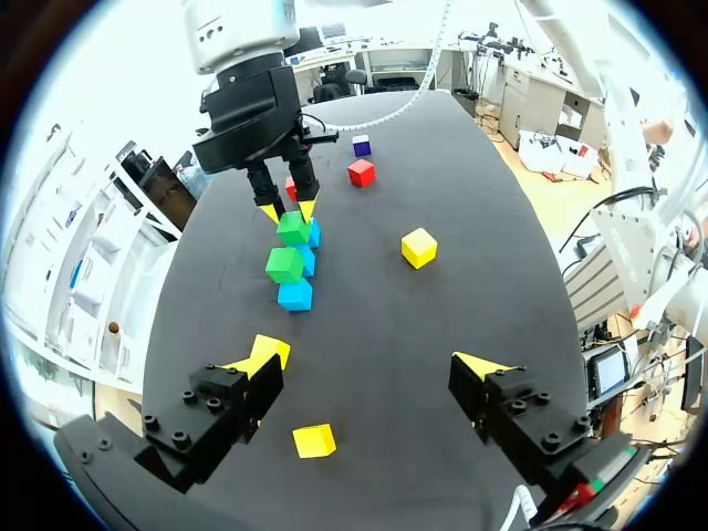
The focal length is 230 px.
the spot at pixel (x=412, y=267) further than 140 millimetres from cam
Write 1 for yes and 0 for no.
1
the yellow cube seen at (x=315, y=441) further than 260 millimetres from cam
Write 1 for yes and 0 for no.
0
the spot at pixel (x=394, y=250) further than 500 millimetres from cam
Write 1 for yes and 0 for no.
0
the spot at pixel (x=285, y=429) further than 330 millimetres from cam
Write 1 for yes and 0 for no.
0
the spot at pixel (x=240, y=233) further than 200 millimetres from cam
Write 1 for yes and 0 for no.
1
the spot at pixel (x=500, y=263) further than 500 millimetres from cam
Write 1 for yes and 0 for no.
0
